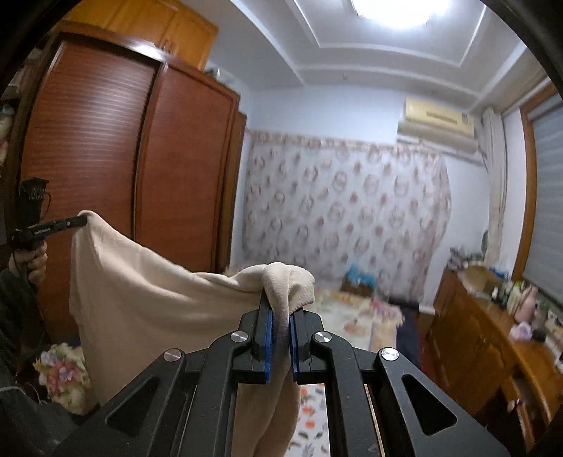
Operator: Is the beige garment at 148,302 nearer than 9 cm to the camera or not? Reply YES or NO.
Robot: NO.
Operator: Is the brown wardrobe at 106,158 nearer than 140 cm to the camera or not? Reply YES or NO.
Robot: YES.
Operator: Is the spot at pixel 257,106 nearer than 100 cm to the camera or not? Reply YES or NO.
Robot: NO.
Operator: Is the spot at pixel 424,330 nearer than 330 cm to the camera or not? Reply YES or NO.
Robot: YES.
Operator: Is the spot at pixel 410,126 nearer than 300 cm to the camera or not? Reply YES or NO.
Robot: YES.
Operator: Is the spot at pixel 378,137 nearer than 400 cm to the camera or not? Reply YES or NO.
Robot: YES.
